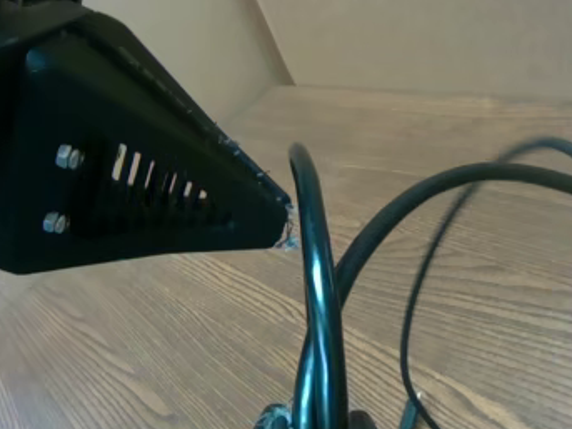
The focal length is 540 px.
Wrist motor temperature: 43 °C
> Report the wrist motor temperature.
43 °C
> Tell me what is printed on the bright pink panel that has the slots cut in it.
The slotted panel is black, not pink.
> What's the straight distance from point (434, 234) over to the spot at (556, 15)?
27.2cm
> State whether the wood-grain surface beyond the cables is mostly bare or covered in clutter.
The wood-grain surface is mostly bare.
> Is the spot at (556, 15) less than 30cm from the camera?
no
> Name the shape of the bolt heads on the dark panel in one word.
Hexagonal
